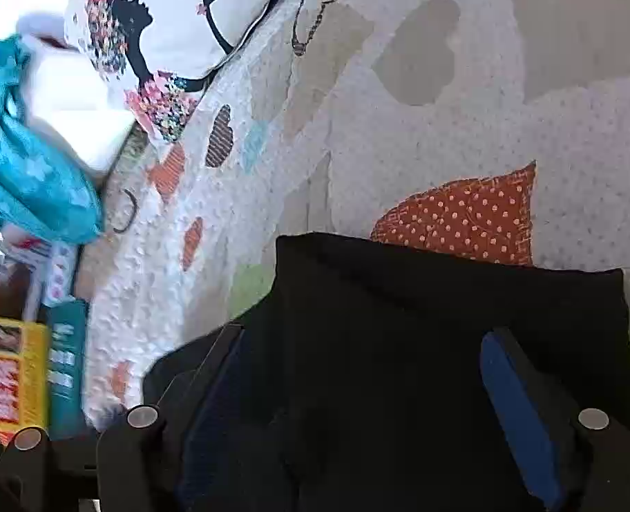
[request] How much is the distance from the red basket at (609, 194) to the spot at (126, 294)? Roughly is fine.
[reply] I don't see any red basket in this image.
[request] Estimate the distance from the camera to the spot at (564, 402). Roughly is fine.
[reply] 3in
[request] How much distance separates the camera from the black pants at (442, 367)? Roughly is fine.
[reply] 6in
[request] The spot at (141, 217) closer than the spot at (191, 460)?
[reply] no
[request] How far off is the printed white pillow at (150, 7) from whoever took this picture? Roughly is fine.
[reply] 17in
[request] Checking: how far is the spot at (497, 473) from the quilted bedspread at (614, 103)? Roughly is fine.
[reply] 5in
